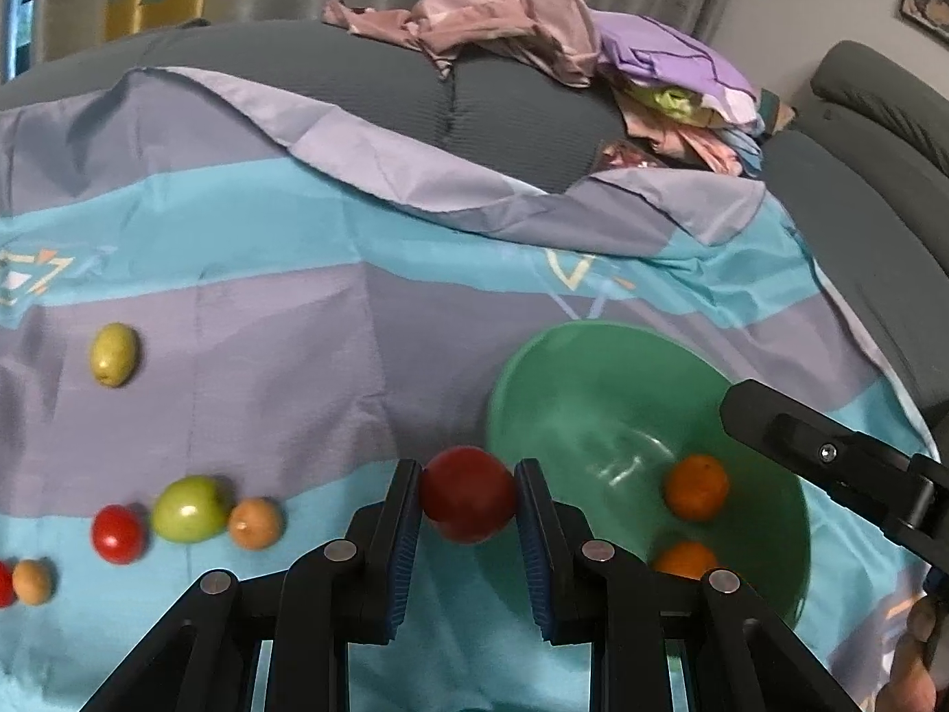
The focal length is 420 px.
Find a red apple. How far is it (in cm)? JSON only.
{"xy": [466, 494], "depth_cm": 11.0}
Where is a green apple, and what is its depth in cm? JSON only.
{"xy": [190, 508], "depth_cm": 16.1}
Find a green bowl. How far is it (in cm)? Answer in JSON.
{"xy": [542, 373], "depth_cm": 24.2}
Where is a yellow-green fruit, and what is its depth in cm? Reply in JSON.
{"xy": [114, 353], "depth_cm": 20.3}
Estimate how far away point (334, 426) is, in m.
0.22
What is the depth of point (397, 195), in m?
0.43
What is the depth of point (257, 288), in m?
0.27
